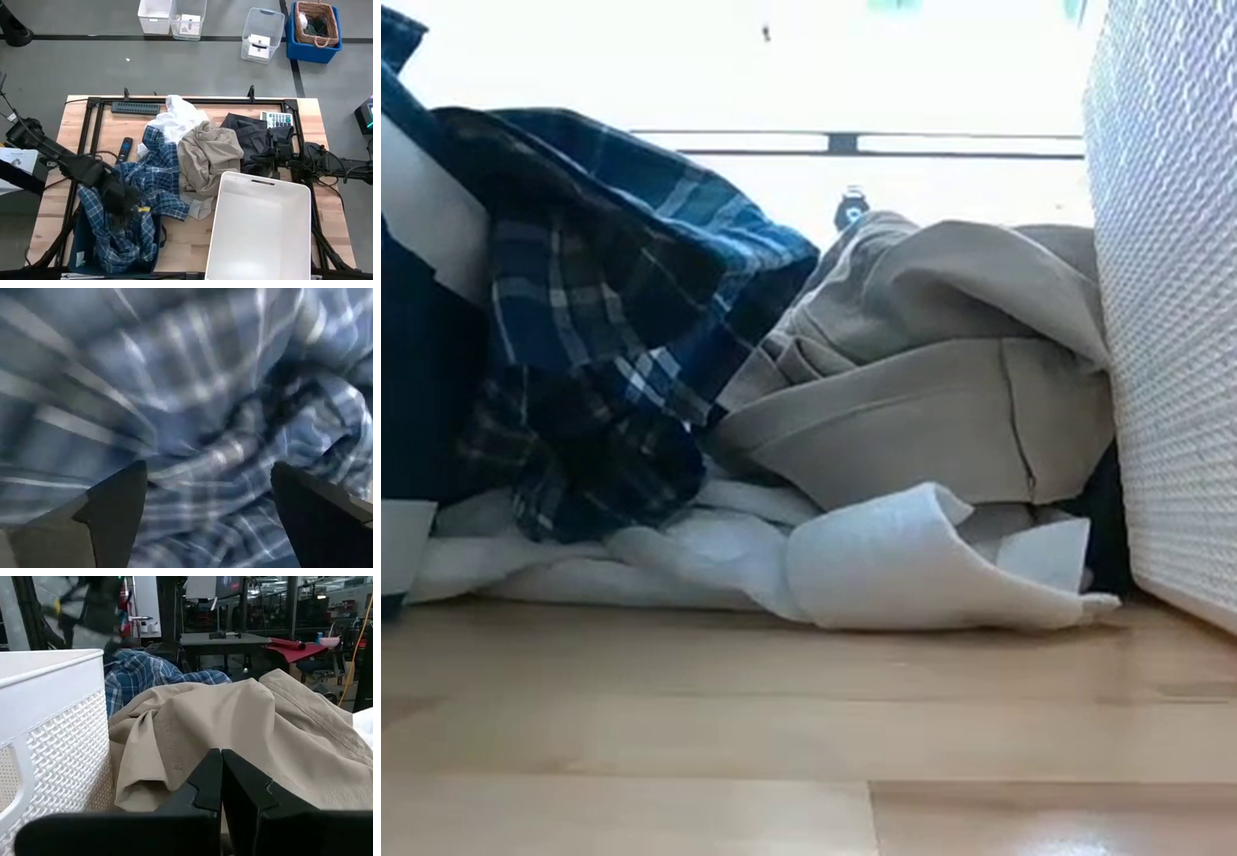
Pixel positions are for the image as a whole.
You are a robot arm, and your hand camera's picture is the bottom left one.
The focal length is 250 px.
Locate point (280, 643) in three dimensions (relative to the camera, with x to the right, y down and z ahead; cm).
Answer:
(104.1, -80.6, 275.6)

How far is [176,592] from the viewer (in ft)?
2.311

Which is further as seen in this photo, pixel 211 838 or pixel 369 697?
pixel 369 697

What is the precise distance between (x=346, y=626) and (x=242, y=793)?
3.140 meters

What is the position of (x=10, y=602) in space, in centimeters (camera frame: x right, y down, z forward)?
(-158.0, -101.6, 233.9)

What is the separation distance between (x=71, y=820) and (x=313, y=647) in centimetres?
278.9

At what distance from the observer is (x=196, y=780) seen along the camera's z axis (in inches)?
2.91

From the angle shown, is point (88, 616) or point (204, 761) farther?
point (88, 616)

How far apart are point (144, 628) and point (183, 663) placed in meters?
2.323

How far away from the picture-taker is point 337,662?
2.784m

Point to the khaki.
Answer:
(257, 732)

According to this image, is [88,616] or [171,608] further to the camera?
[171,608]

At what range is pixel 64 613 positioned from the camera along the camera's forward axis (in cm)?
50.5

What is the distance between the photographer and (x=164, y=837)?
3.5 centimetres

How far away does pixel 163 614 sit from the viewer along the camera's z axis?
70.6 cm

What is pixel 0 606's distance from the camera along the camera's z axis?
7.804 feet

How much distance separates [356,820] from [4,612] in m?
3.036

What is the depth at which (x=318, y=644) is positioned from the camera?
2644 millimetres

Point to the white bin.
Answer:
(24, 732)
